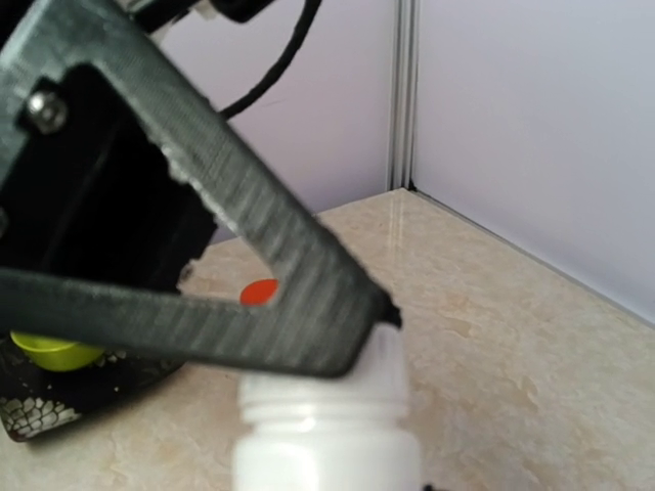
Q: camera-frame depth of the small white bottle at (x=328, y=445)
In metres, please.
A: I'd estimate 0.072 m.
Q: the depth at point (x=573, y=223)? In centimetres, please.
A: It's about 67.9 cm away.
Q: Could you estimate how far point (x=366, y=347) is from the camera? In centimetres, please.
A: Close to 7.6 cm.
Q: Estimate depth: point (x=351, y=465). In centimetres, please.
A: It's about 7.2 cm away.
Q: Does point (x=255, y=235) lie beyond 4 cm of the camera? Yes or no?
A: yes
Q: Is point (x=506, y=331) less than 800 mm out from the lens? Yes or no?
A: yes
